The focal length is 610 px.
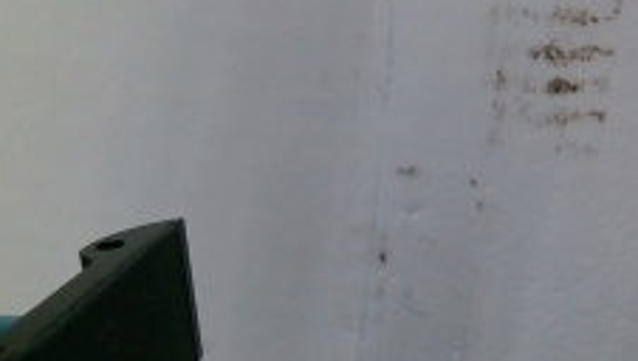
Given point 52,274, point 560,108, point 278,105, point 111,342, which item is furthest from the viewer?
point 52,274

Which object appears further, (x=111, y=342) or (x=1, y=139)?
(x=1, y=139)

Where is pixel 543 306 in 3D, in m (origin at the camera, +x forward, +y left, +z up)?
(0.205, -0.079, -0.044)

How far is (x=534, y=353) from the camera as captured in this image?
20.5 centimetres

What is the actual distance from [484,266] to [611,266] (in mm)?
45

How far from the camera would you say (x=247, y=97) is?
0.229m

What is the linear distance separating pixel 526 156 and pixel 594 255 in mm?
42

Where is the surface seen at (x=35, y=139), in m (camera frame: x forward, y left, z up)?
(0.247, 0.102, 0.014)

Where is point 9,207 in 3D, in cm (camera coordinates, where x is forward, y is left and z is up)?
(25.0, 11.2, -1.1)

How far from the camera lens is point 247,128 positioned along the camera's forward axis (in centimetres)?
22.9

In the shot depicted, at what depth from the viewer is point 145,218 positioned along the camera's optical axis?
0.781 feet

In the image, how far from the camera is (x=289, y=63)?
225 mm

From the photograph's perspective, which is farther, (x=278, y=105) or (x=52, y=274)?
(x=52, y=274)

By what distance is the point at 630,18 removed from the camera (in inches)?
7.78

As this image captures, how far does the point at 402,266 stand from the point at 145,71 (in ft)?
0.379

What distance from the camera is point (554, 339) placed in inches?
8.01

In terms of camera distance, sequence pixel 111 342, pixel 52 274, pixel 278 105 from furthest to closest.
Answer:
pixel 52 274
pixel 278 105
pixel 111 342

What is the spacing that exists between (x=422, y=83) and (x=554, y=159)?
5.3 cm

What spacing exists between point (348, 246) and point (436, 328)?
0.043m

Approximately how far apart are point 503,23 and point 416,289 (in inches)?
3.84

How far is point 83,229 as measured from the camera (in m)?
0.244

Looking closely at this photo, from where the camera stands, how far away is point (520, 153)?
0.206 meters

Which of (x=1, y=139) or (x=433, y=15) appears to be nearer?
(x=433, y=15)
